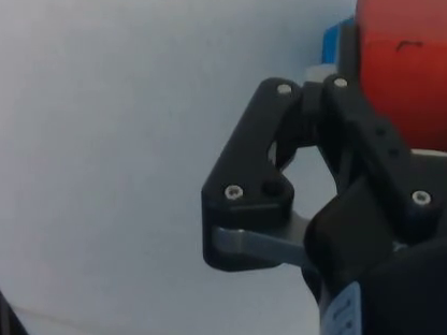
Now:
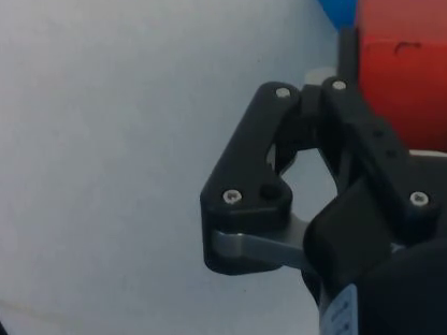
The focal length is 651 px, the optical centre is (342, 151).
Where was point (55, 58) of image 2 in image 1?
[92, 120]
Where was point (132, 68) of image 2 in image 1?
[161, 127]
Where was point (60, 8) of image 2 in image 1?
[98, 79]
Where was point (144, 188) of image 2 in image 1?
[169, 227]
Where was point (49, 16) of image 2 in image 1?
[88, 86]
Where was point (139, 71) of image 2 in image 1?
[166, 130]
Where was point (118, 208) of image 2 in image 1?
[145, 244]
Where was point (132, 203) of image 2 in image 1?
[158, 240]
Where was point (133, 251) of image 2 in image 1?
[158, 281]
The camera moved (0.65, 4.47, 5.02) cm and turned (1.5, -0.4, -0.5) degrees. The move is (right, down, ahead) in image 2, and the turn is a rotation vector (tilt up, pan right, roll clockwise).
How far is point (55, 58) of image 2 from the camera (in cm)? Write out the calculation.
Same point in image 1: (92, 120)
Lens distortion: small
Without the rotation = (92, 120) rotated by (-1.5, 0.4, 0.5) degrees = (98, 135)
Shift in y = 135 - 58 = 77 px
Pixels from centre = 135 - 151 = -16 px
Depth = (focal length × move down - pixels from centre × move ahead) / shift = (651 × 4.47 - (-16) × 5.02) / 77 = (2909.97 - (-80.32)) / 77 = 2990.29 / 77 = 38.8 cm
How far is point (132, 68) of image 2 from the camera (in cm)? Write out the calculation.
Same point in image 1: (161, 127)
Lens distortion: small
Without the rotation = (161, 127) rotated by (-1.5, 0.4, 0.5) degrees = (166, 143)
Shift in y = 143 - 68 = 75 px
Pixels from centre = 143 - 151 = -8 px
Depth = (focal length × move down - pixels from centre × move ahead) / shift = (651 × 4.47 - (-8) × 5.02) / 75 = (2909.97 - (-40.16)) / 75 = 2950.13 / 75 = 39.3 cm
